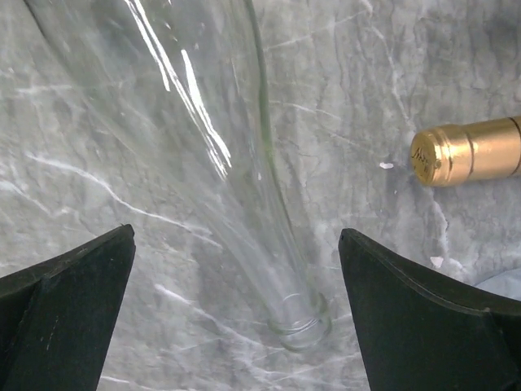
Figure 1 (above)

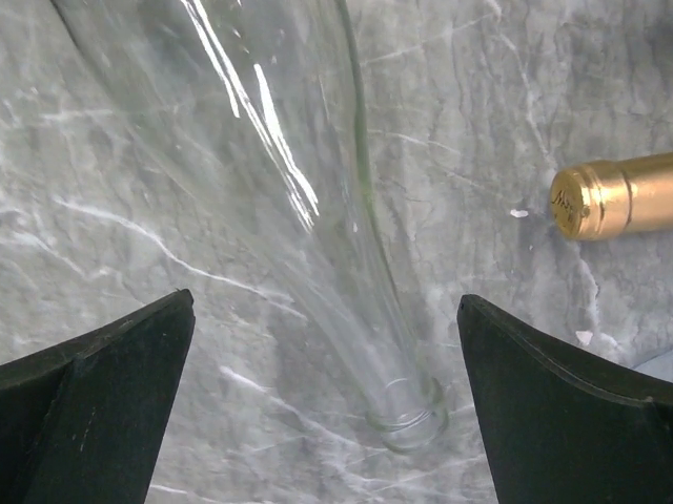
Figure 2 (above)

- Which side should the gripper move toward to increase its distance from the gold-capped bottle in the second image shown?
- left
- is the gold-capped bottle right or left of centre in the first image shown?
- right
